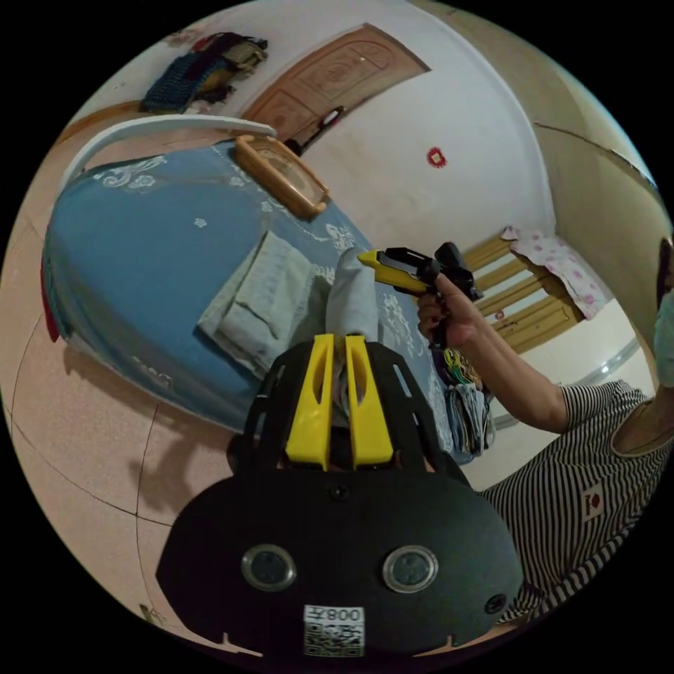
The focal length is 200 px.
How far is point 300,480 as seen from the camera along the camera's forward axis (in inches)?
1.96

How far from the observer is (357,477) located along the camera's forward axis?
0.051 meters

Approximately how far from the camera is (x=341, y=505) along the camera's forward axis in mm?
44
